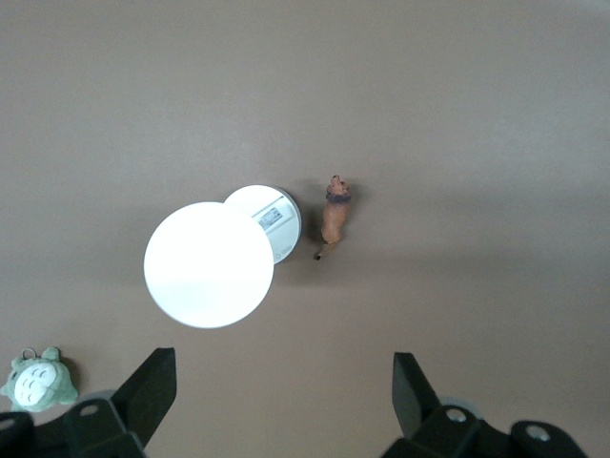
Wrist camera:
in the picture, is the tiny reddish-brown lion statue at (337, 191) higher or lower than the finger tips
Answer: Higher.
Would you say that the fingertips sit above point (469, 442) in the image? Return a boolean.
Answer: True.
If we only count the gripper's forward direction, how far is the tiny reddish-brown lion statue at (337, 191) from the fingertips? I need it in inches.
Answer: Approx. 12.3 inches.
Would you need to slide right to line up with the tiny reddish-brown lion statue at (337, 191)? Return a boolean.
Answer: true
